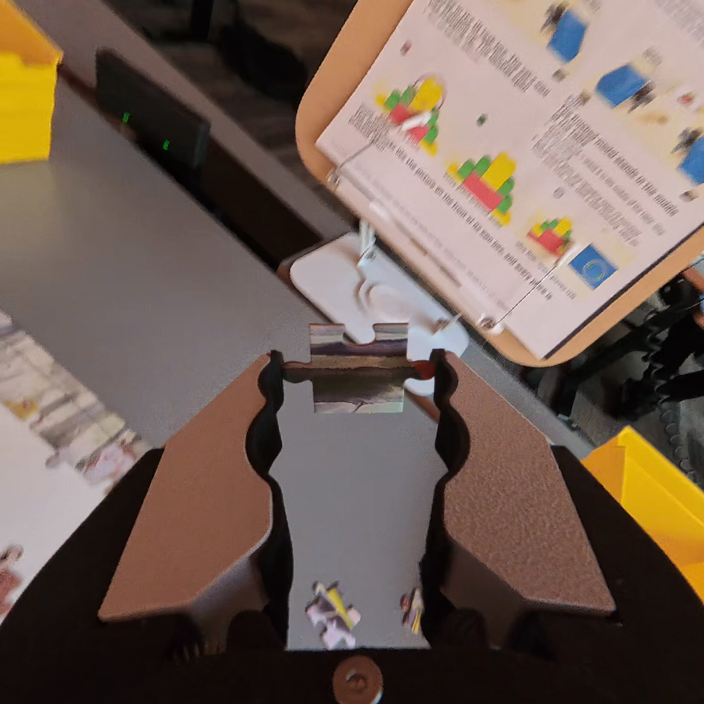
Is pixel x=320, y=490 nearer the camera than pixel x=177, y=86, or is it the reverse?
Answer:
That would be pixel x=320, y=490.
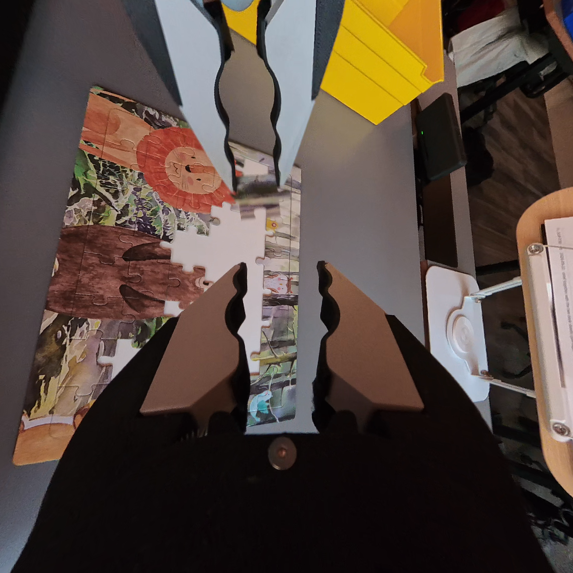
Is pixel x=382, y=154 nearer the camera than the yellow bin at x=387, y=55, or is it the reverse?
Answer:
That would be the yellow bin at x=387, y=55.
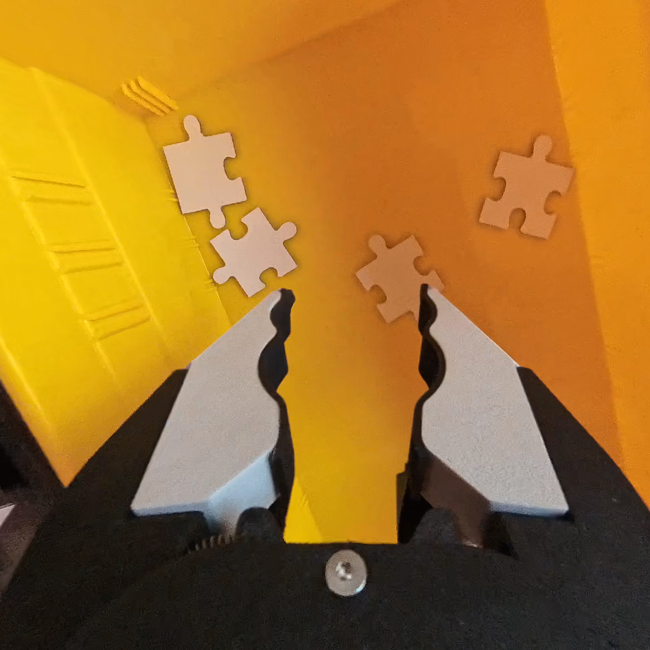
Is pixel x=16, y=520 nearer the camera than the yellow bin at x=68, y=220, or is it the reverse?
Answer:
That would be the yellow bin at x=68, y=220.
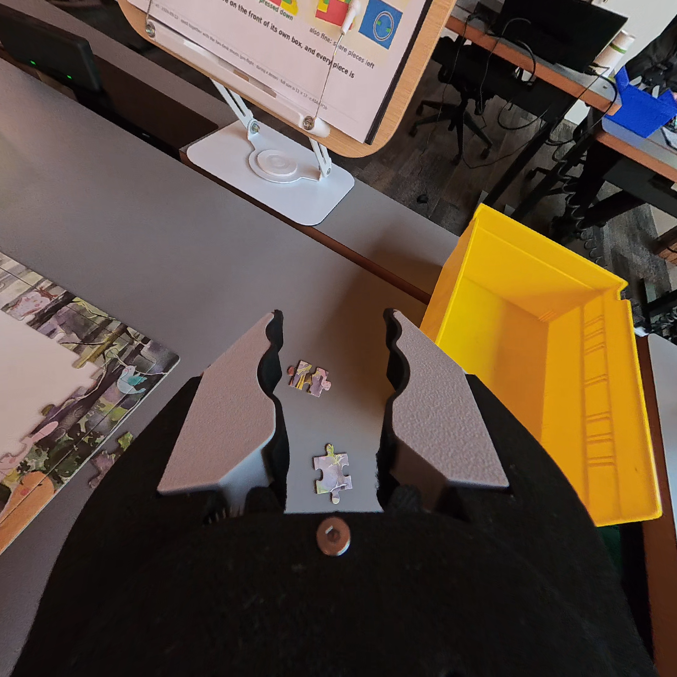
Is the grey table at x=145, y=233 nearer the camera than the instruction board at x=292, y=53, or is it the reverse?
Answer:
That would be the instruction board.
